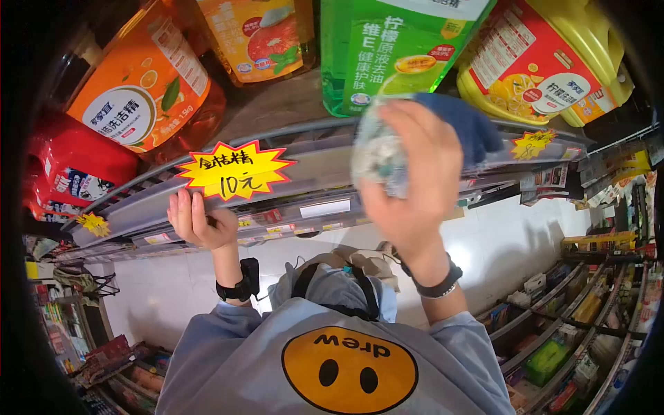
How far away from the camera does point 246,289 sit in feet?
1.042

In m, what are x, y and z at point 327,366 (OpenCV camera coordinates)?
(-0.023, 0.180, 0.205)

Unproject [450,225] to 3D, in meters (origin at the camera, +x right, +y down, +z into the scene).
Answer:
(0.788, 0.088, 1.485)

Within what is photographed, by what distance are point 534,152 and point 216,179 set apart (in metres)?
0.402

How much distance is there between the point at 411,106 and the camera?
0.415 feet

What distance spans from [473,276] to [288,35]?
189.9 cm

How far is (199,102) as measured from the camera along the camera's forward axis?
12.4 centimetres

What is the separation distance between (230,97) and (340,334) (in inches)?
13.37

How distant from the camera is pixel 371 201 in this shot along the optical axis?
16.3 cm

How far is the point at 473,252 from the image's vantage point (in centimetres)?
147.6

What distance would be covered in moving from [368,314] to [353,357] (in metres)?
0.197

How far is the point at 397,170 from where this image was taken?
142mm

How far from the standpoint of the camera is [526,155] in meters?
0.216

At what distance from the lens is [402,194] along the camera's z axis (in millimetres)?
148

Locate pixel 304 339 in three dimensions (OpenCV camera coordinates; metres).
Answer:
(-0.058, 0.171, 0.253)

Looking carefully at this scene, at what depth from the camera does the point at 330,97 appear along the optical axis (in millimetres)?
167

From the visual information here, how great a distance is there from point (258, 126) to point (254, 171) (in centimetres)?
4.6
